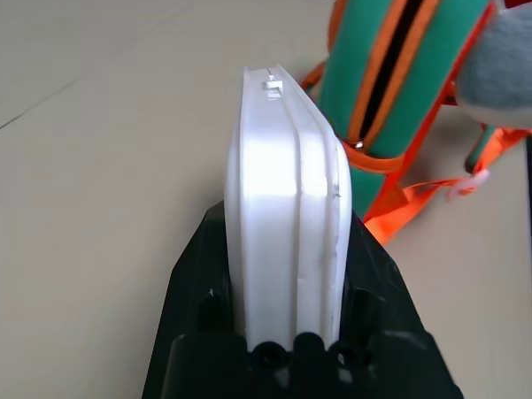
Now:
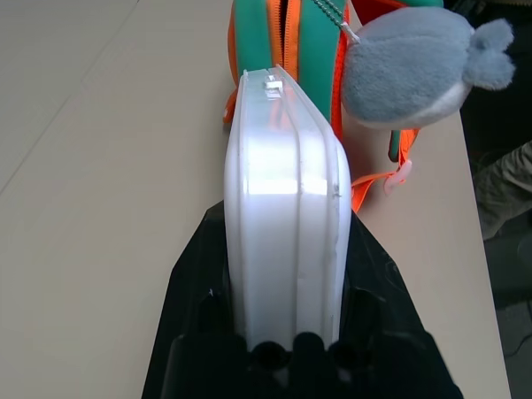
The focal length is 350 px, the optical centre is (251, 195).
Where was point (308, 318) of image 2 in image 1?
moved
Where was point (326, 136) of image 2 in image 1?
on the gripper
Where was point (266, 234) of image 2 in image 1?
moved
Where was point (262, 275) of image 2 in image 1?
moved
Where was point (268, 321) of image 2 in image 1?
moved
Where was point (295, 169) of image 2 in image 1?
moved
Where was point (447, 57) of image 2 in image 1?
out of view
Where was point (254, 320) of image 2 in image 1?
moved
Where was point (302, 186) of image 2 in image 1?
moved
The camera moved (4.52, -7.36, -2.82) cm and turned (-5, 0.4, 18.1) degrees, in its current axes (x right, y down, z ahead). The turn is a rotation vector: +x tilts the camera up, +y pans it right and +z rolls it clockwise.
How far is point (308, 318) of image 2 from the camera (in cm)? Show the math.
In image 1: it moved, so can't triangulate
Depth by eye ≈ 7.9 cm
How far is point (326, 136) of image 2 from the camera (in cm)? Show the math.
In image 1: it moves with the camera, so can't triangulate
Depth by eye ≈ 8.0 cm
